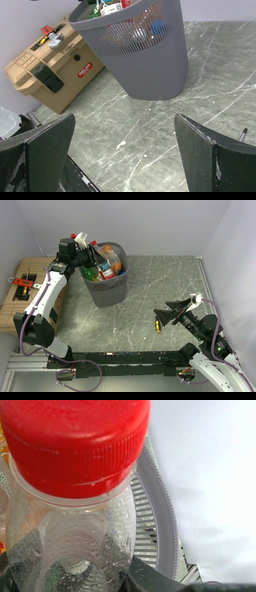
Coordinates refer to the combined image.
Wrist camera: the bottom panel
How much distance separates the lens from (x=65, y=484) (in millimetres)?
67

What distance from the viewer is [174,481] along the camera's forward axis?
0.871m

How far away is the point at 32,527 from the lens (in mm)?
80

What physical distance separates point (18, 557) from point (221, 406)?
763 millimetres

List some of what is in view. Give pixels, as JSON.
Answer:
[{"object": "clear red-capped plastic bottle", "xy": [71, 500]}]

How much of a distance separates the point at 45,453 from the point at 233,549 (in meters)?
0.855

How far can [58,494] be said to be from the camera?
70 millimetres

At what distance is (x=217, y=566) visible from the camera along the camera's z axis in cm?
86.4

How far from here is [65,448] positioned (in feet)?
0.188

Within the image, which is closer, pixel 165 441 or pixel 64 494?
pixel 64 494

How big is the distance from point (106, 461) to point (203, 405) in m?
0.772

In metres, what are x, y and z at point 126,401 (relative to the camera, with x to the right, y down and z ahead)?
(-0.001, -0.024, 0.064)

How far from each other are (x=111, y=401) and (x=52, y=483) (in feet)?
0.089

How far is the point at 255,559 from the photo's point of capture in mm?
790

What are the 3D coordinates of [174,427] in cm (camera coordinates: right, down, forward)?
(14.4, -21.8, 82.3)

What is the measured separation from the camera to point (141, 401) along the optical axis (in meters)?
0.065

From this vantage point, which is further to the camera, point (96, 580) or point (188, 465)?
point (188, 465)
